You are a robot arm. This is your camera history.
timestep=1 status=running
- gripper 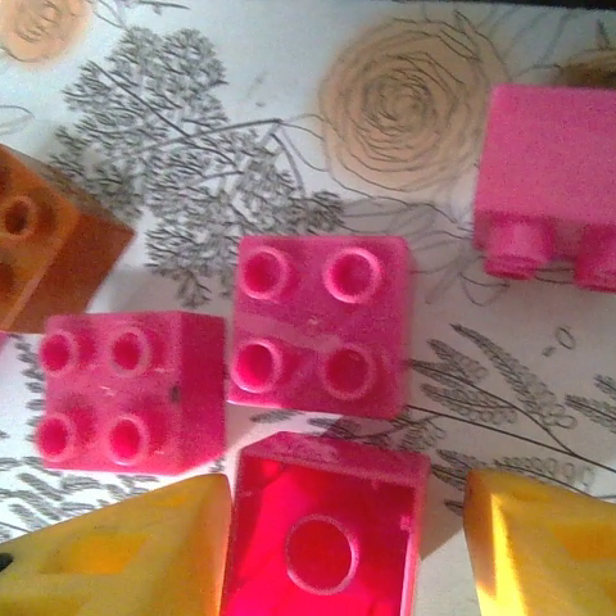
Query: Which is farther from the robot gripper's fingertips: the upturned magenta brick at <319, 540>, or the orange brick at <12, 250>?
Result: the orange brick
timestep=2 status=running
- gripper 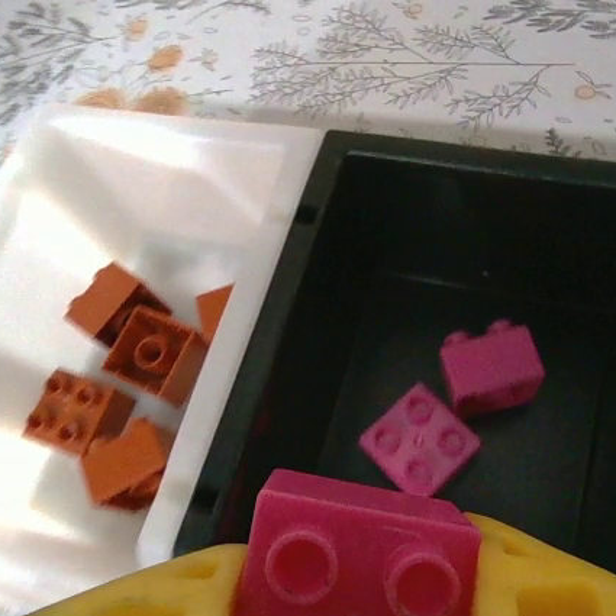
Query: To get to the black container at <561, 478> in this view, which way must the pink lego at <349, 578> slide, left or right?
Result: right
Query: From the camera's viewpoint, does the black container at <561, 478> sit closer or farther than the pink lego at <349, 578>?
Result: farther
